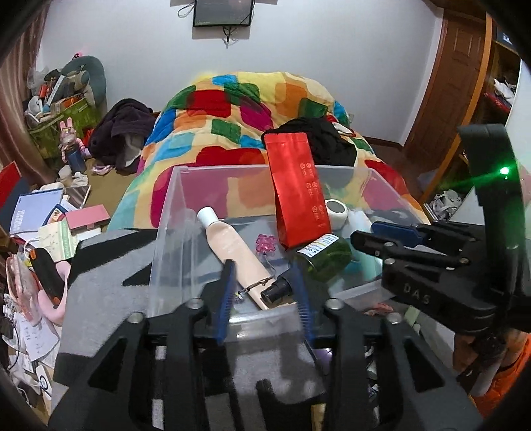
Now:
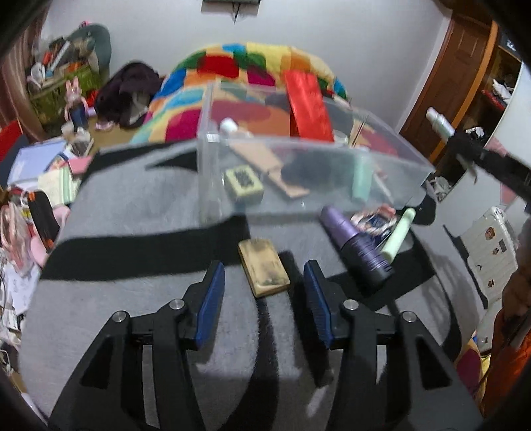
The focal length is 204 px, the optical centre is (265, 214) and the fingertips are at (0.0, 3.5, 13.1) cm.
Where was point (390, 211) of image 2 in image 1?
[387, 309]
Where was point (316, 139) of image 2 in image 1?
[307, 230]
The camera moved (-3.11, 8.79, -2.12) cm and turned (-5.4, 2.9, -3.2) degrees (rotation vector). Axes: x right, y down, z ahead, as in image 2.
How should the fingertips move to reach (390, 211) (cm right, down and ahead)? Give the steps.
Match in image 1: (387, 309)
Lens distortion: too large to triangulate
Depth by eye ≈ 19.7 cm
Right of the camera ≈ 13.9 cm
Down from the camera ≈ -0.3 cm
From the fingertips = (right, down, depth) − fingertips = (13.9, -0.3, 19.7) − (0.0, 3.5, 13.1) = (13.9, -3.8, 6.6) cm
Would the fingertips close on that exact spot? no
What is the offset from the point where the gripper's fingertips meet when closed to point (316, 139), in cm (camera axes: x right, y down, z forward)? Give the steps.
Match in image 1: (307, 230)
Lens distortion: small
Corrected for the turn = (307, 230) rotated by (5.4, -2.9, 3.2) degrees = (296, 213)
Disparity in y = 213 − 139 = 74 px
Pixels from centre = 213 − 214 = -1 px
Depth = (focal length × move down − pixels from centre × move ahead) ÷ disparity = (204 × 8.79 − (-1) × (-2.12)) ÷ 74 = (1793.16 − 2.12) ÷ 74 = 1791.04 ÷ 74 = 24.2 cm
Right of the camera ≈ 6.5 cm
Down from the camera ≈ -9.5 cm
From the fingertips = (right, down, depth) − fingertips = (6.5, -9.5, 24.2) − (0.0, 3.5, 13.1) = (6.5, -13.0, 11.1) cm
Would the fingertips close on that exact spot? no
